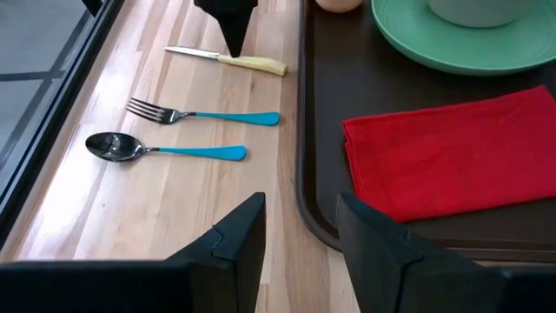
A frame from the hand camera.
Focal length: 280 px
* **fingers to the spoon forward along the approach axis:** 23 centimetres
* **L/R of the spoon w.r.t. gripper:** left
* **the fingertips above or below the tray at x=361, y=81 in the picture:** below
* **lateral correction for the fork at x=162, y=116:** left
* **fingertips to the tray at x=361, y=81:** 9 centimetres right, 3 centimetres up, 28 centimetres forward
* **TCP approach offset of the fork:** 28 centimetres
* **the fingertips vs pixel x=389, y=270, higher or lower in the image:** higher
